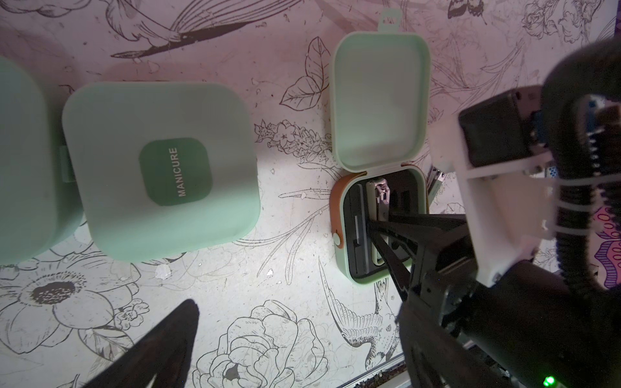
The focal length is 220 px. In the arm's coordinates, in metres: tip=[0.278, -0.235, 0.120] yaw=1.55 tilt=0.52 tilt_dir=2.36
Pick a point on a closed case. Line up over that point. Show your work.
Closed case: at (161, 168)
Going straight down, the gripper lands at: (255, 238)
Gap right in the picture: about -0.064 m
Gap up in the picture: about 0.060 m
Picture right, in the arm's axes = (cos(yaw), sin(yaw)) = (cos(1.55), sin(1.55)) = (0.021, 1.000)
Picture up, in the arm's axes = (-sin(yaw), cos(yaw)) = (-1.000, 0.021)
Move = gap right * picture right + gap up * picture up = -0.064 * (0.021, 1.000) + 0.060 * (-1.000, 0.021) = (-0.061, -0.063) m
Goal = tip + move = (0.278, -0.235) + (-0.061, -0.063) = (0.217, -0.298) m
Distance to move = sqrt((-0.061)^2 + (-0.063)^2) = 0.088 m
Lined up before the move (within 0.02 m)? 0.088 >= 0.02, so no
